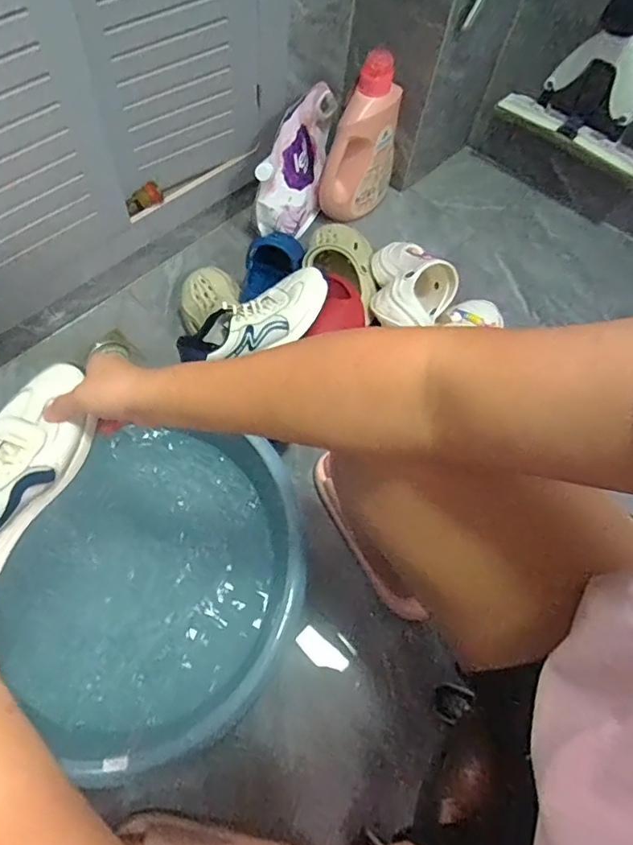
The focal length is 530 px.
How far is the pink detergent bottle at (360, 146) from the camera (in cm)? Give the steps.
Edge pixels: (389, 51), (336, 222)
True size ≈ 35.2 cm
Size in pixels = √((389 − 336)² + (222 − 51)²) = 179 px
Distance from the camera = focal length × true size / size in pixels = 530 × 35.2 / 179 = 104.2 cm
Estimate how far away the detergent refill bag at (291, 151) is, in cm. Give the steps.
Edge pixels: (320, 82), (291, 236)
True size ≈ 32.0 cm
Size in pixels = √((320 − 291)² + (236 − 82)²) = 157 px
Distance from the camera = focal length × true size / size in pixels = 530 × 32.0 / 157 = 108.0 cm
